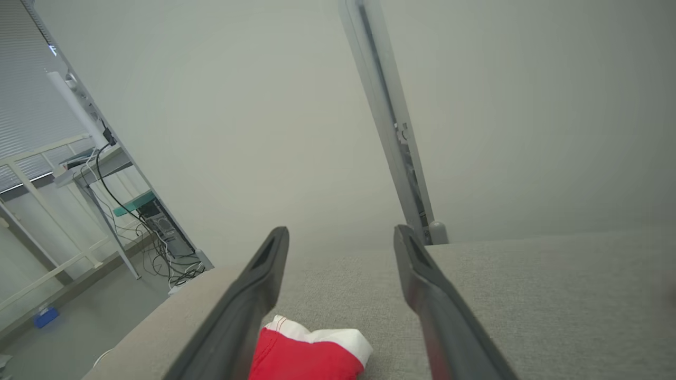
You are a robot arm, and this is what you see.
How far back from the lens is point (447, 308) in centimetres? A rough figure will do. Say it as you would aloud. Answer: seven centimetres
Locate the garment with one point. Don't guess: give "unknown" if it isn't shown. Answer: (310, 355)
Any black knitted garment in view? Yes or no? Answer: no
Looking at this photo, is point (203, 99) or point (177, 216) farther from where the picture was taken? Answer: point (177, 216)
